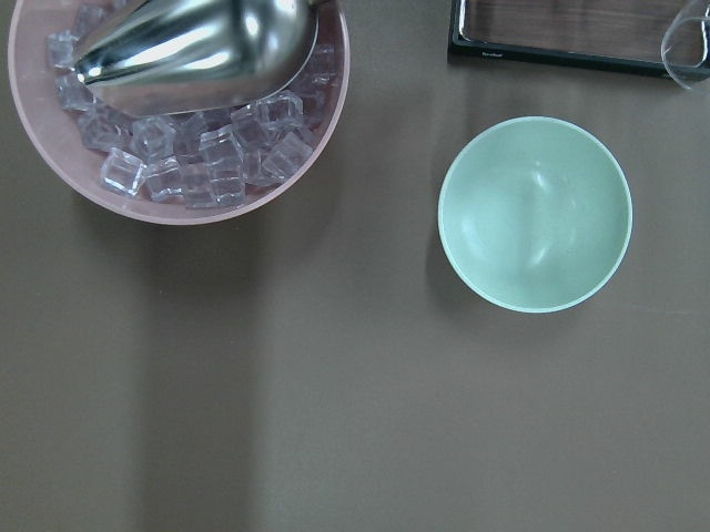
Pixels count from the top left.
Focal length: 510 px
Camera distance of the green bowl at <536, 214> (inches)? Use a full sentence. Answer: The green bowl at <536, 214> has a depth from the camera of 16 in.
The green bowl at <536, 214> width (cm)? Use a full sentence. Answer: For the green bowl at <536, 214>, the width is 14 cm.
